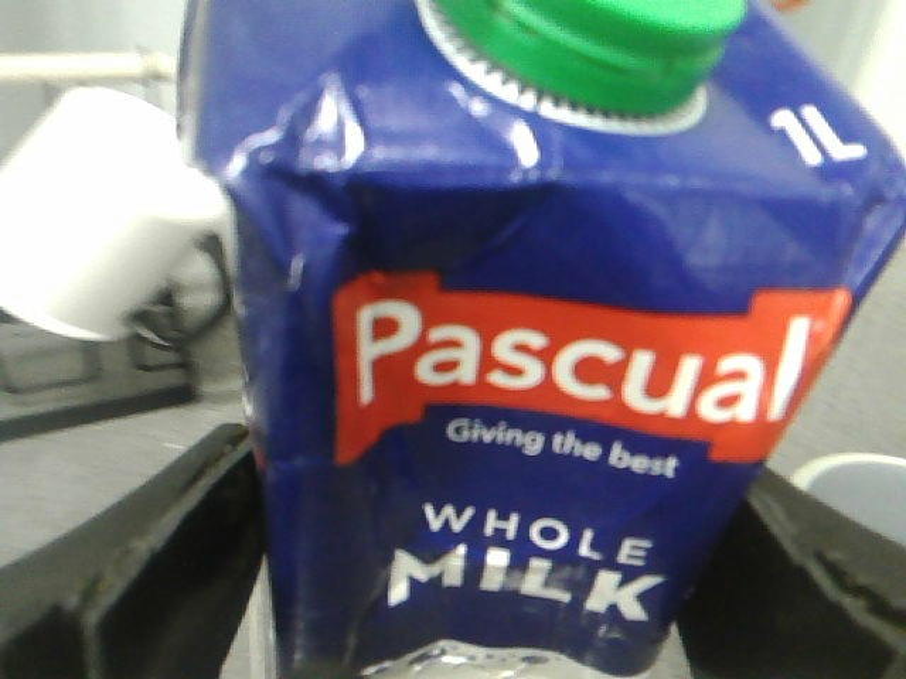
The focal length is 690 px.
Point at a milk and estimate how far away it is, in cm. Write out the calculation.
Pixel: (552, 426)
Opposite edges: (241, 339), (841, 339)
Size in pixels = 841 − 241 = 600 px
Real size ≈ 5.4 cm
Depth = focal length × real size / size in pixels = 690 × 5.4 / 600 = 6.2 cm
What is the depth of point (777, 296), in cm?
5.9
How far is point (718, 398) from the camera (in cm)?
6.6
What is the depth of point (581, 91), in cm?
5.6
